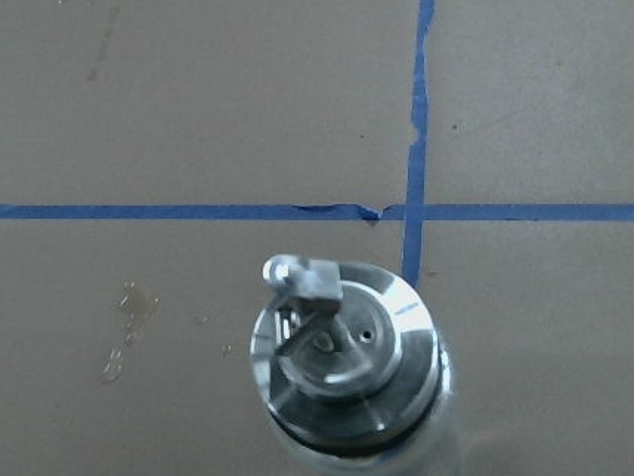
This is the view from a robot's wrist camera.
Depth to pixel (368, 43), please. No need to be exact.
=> Approximately 45 cm.
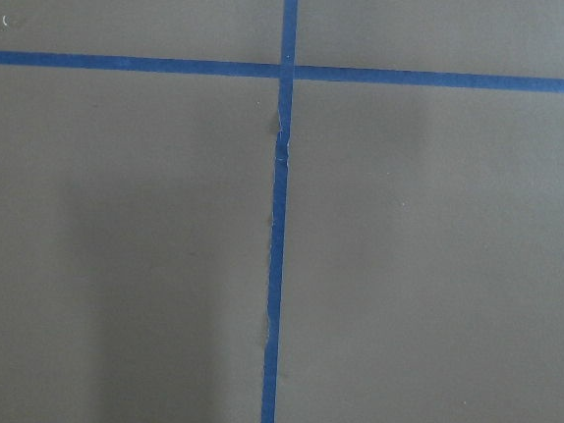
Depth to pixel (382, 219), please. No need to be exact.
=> Approximately 34 cm.
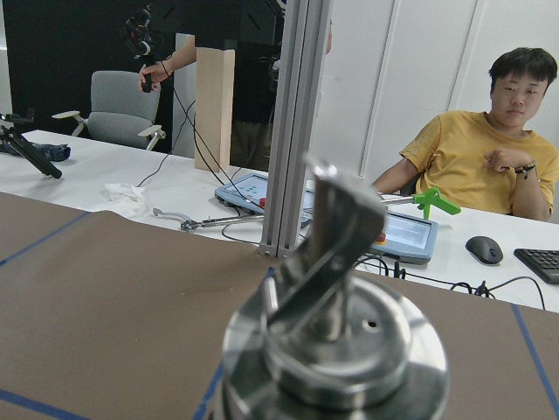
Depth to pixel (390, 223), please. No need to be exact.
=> Approximately 108 cm.
